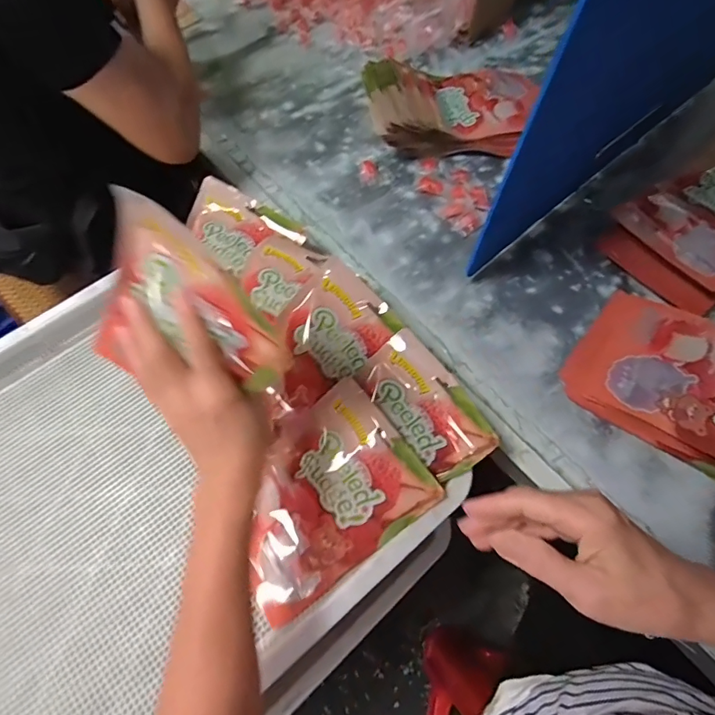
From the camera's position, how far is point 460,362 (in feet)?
1.80

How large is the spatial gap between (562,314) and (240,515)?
456 mm

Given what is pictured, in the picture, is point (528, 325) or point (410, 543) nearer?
point (410, 543)

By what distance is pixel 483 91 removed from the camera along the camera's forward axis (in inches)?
28.36

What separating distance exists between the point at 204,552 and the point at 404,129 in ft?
1.92

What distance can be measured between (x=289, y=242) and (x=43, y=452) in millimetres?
384

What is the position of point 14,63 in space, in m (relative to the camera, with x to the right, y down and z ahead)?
(-0.334, -0.287, 0.438)

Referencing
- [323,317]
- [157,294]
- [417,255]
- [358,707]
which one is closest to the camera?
[157,294]

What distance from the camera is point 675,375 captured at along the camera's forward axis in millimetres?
485

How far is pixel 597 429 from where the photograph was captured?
502mm

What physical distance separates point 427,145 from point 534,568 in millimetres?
592

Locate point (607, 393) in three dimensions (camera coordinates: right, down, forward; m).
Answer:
(0.274, 0.039, 0.492)

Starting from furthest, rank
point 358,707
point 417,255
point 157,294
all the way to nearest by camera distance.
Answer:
1. point 358,707
2. point 417,255
3. point 157,294

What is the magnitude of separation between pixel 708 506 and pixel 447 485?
27.4 cm

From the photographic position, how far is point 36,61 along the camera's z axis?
1.470 feet

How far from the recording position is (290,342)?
0.50m

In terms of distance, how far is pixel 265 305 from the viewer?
52.8 centimetres

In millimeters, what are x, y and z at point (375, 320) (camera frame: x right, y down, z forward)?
(20, -41, 496)

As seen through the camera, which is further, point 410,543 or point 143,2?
point 143,2

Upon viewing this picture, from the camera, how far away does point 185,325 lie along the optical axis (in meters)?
0.33

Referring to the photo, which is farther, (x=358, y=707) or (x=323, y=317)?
(x=358, y=707)

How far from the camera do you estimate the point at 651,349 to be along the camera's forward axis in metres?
0.51

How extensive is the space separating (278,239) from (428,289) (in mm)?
203
